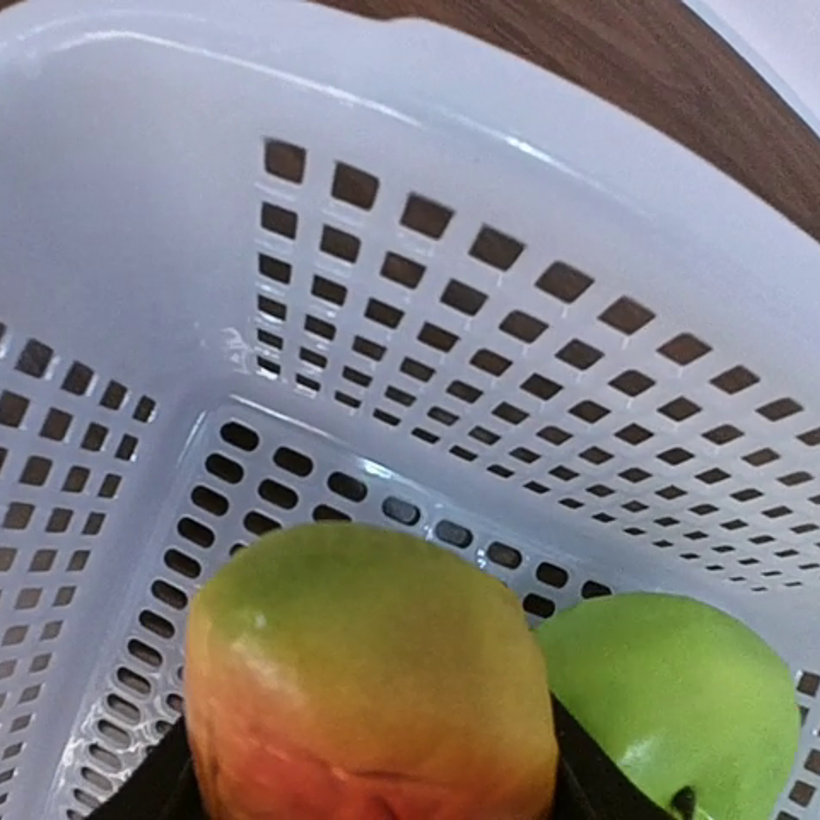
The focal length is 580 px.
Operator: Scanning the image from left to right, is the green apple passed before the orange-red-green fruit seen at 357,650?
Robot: No
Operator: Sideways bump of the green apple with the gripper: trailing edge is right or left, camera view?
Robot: Left
